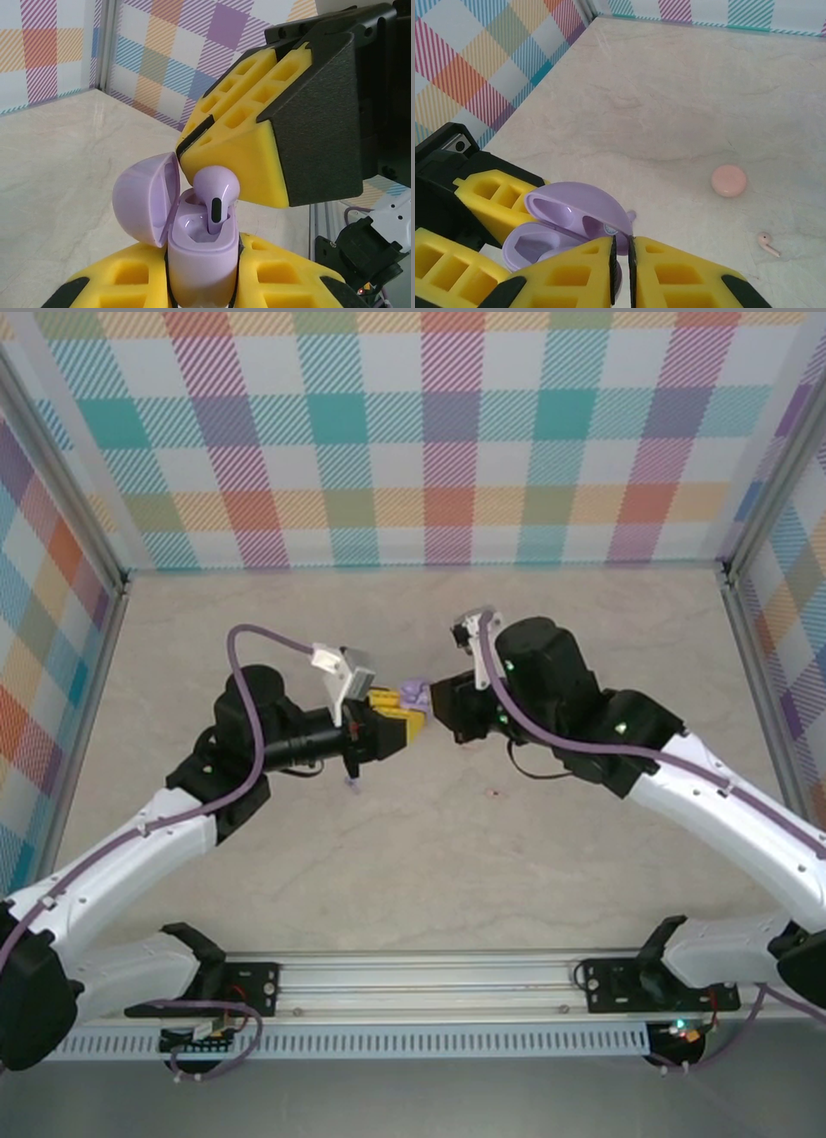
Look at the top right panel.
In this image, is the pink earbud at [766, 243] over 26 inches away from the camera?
No
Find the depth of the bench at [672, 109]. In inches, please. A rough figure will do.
About 19 inches
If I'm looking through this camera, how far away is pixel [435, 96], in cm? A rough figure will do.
About 56 centimeters
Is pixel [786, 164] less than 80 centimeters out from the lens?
Yes
